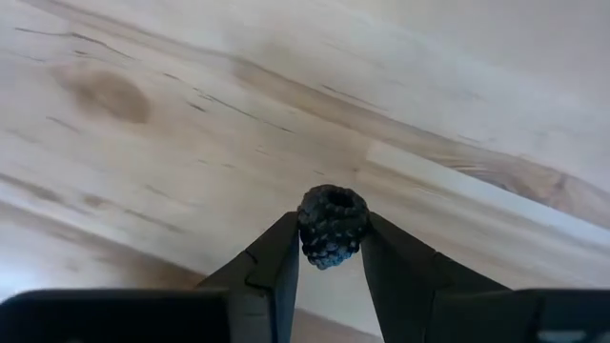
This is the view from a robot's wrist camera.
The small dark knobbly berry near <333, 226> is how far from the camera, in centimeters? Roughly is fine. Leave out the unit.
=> 9
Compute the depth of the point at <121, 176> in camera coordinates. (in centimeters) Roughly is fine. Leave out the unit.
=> 13
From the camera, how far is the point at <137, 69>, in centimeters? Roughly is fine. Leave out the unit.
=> 12
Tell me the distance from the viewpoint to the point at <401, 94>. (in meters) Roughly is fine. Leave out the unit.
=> 0.12
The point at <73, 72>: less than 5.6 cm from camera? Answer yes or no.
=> no
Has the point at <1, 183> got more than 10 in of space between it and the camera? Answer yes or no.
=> no
